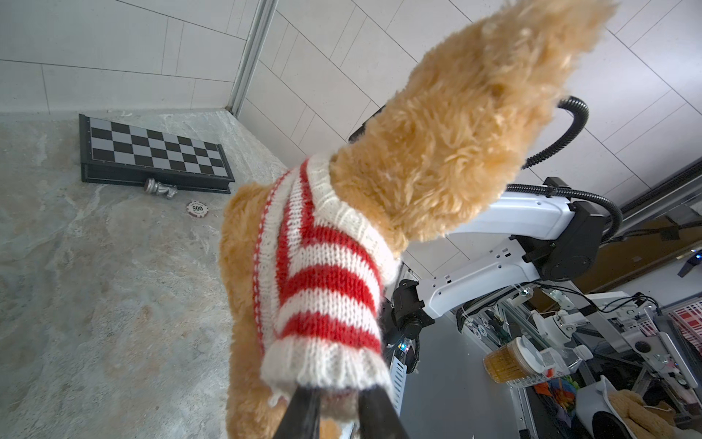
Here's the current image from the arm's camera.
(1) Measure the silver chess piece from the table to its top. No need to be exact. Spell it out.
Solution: One inch
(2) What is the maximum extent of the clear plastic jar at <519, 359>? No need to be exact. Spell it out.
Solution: Six inches
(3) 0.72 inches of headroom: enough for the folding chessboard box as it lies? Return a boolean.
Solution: False
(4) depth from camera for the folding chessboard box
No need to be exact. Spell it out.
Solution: Seventeen inches
